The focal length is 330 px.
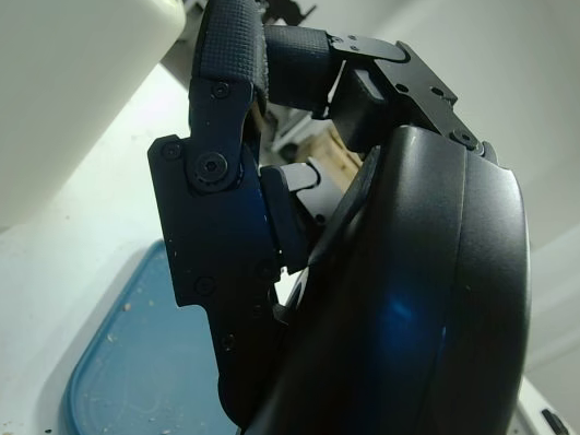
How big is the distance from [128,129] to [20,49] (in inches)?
6.84

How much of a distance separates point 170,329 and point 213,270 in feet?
0.545

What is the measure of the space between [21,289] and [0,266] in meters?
0.016

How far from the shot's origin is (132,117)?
0.319m

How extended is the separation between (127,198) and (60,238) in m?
0.063

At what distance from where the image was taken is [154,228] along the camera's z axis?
0.843 ft

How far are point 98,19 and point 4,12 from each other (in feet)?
0.109

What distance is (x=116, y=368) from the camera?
17.6 cm

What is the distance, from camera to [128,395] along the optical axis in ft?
0.567

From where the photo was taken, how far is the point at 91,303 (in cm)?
18.9

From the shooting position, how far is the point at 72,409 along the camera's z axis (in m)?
0.152

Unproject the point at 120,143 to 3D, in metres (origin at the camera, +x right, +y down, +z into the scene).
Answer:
(-0.147, -0.064, 0.285)

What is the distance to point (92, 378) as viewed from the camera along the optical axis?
16.6cm

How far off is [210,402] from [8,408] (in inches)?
3.93

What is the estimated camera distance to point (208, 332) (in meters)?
0.232

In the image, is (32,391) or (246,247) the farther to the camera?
(32,391)

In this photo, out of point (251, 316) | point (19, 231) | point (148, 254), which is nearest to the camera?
point (251, 316)

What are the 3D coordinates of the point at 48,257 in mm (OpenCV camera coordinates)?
(-135, 22, 187)

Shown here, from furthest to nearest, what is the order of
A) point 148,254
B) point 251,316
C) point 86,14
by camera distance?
point 148,254, point 86,14, point 251,316

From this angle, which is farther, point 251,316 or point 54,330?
point 54,330

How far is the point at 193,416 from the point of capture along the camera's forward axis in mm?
190

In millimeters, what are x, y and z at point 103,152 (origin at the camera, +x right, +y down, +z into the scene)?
(-150, -52, 264)

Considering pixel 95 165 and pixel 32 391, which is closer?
pixel 32 391
